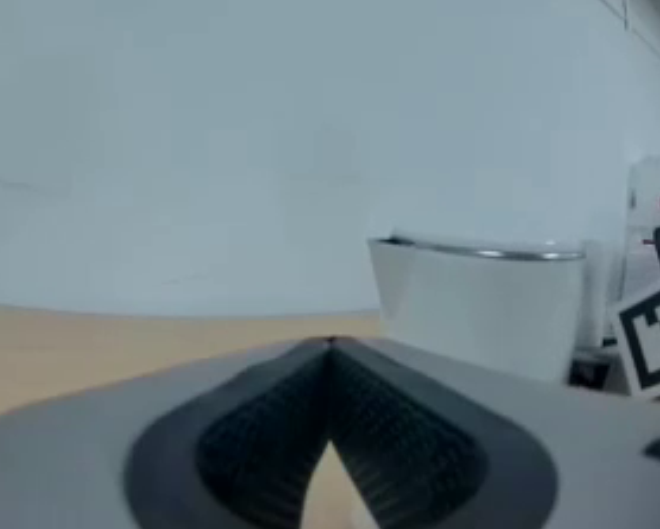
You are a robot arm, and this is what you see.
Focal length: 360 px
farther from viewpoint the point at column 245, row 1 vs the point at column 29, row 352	The point at column 245, row 1
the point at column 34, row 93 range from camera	18.1 inches
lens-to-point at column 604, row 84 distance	46.1 inches
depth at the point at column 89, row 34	18.5 inches
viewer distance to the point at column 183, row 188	24.1 inches
